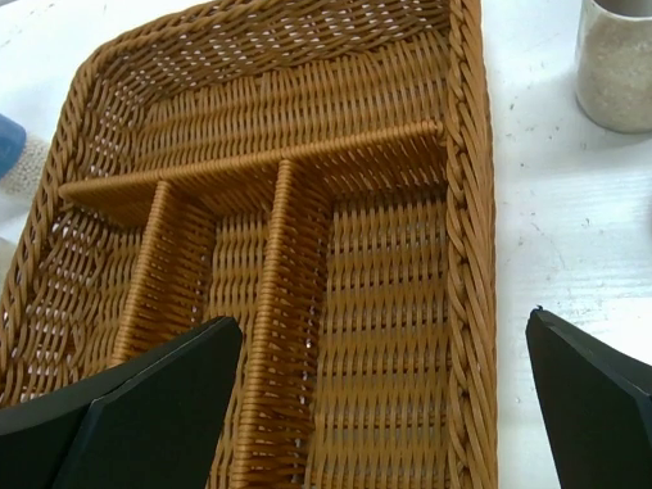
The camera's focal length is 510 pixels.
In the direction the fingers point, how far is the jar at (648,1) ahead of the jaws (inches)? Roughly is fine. about 5in
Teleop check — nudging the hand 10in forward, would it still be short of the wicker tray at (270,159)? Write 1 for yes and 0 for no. 0
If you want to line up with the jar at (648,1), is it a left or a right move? right
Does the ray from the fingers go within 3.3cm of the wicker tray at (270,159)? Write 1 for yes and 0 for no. 0
